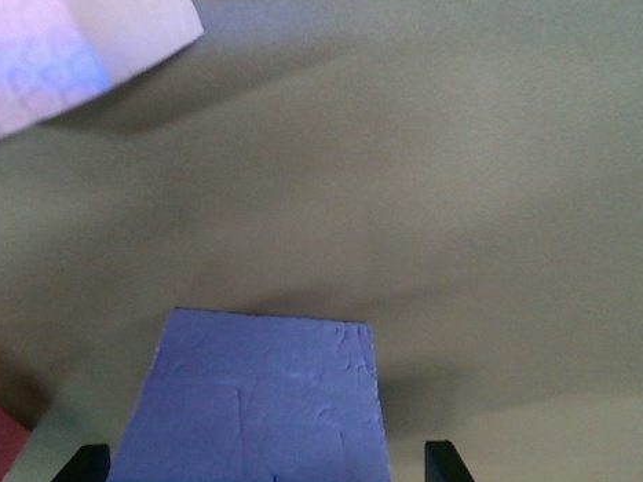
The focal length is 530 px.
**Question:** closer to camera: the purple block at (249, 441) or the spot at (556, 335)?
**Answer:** The purple block at (249, 441) is closer.

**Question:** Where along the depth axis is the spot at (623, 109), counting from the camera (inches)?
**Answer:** That's 5.3 inches.

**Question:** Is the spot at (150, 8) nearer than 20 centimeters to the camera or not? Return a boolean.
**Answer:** True

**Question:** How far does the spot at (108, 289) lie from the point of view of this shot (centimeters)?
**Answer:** It's 15.8 centimeters away.

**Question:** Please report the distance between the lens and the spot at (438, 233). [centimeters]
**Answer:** Around 15.0 centimeters.

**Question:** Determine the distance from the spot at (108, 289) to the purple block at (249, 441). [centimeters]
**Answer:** Somewhere around 7.2 centimeters.

